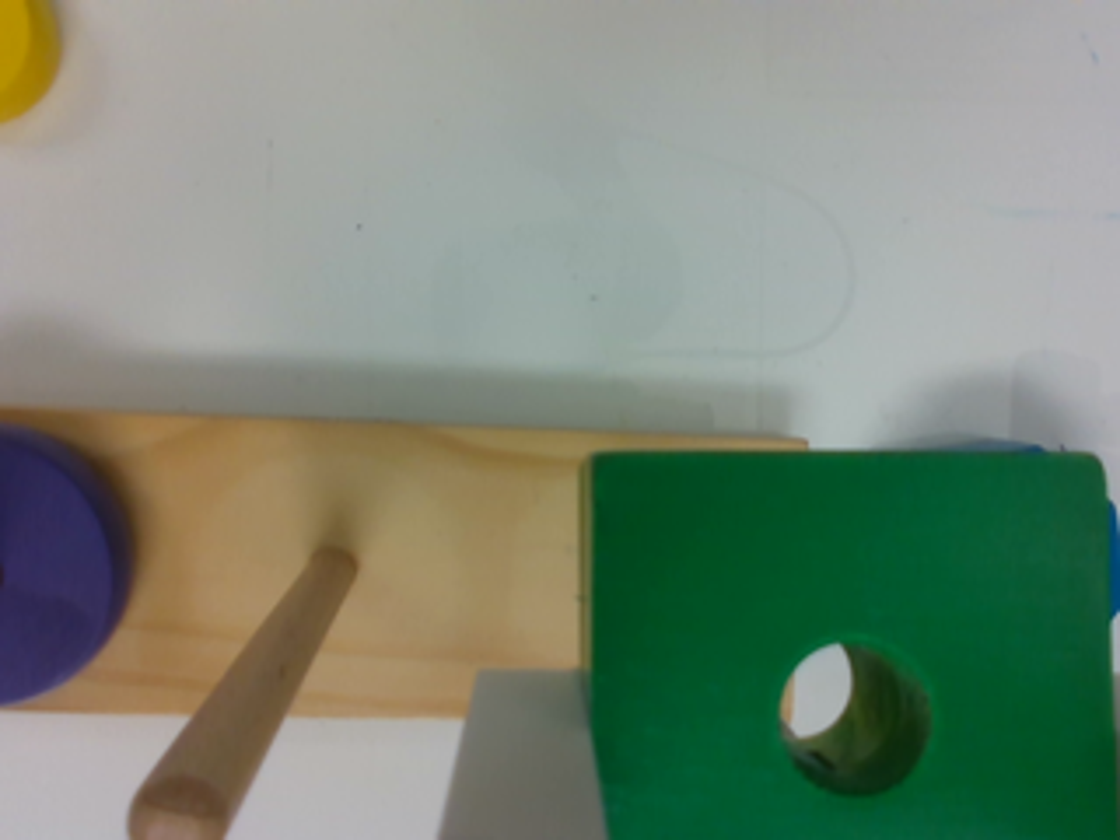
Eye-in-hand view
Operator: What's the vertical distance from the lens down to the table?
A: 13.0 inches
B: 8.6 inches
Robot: A
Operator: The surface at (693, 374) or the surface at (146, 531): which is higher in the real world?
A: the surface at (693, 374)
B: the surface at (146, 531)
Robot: B
